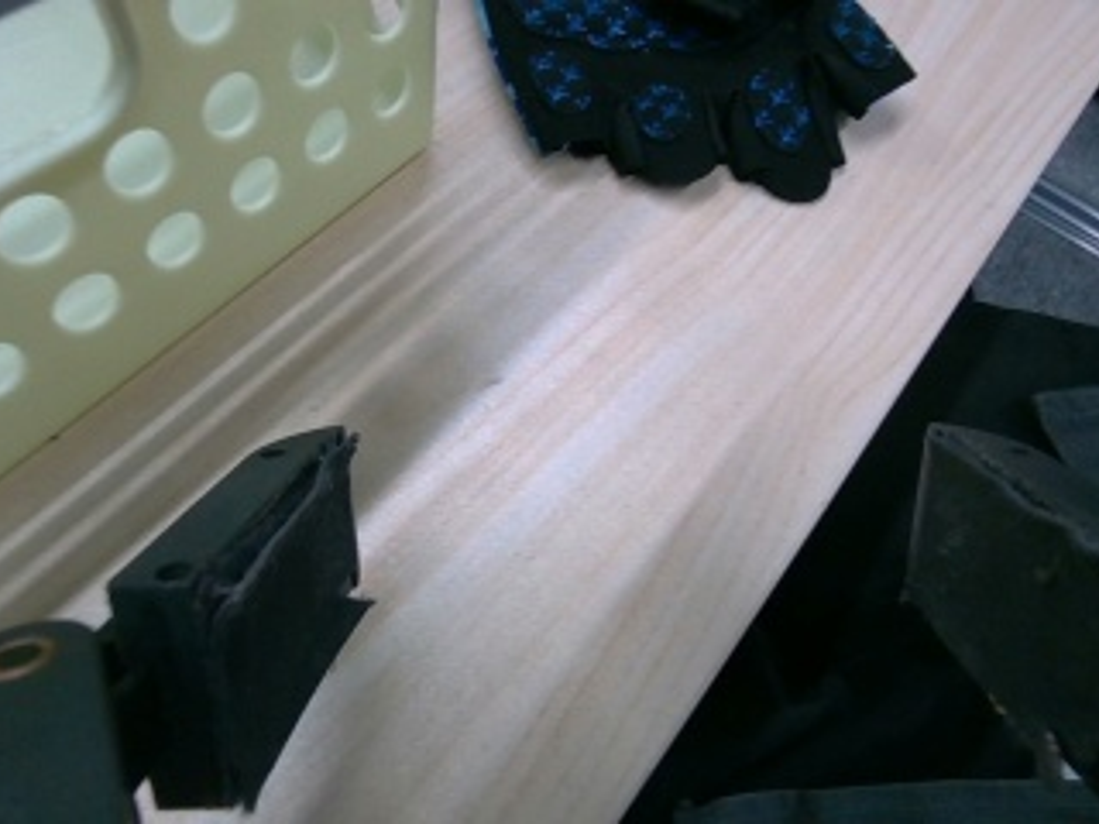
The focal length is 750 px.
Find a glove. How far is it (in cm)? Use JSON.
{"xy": [681, 87], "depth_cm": 16.3}
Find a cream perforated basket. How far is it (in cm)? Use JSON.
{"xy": [39, 279], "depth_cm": 9.4}
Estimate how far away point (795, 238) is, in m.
0.156
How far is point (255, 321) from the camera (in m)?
0.129
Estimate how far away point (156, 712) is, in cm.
6.3
